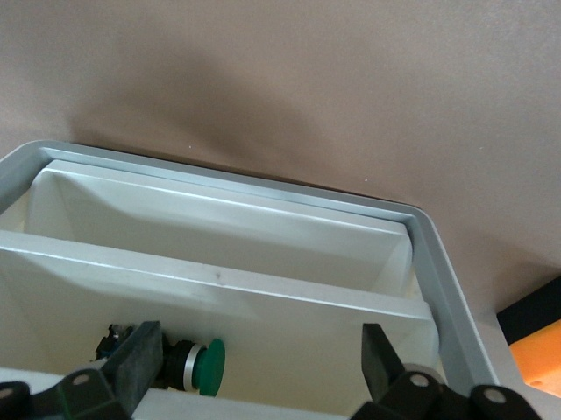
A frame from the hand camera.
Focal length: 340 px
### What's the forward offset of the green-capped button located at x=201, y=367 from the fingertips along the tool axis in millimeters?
40 millimetres more.

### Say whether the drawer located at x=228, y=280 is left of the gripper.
Yes.

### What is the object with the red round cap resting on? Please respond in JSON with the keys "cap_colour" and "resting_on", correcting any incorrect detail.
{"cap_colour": "green, not red", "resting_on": "the inside of a white compartment"}

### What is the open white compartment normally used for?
Storing items

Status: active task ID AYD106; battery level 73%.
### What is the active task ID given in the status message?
The active task ID is AYD106.

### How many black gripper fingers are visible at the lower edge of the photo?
Two gripper fingers

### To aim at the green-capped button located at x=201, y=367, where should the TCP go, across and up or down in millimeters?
Adjust 40 millimetres left and 36 millimetres down.

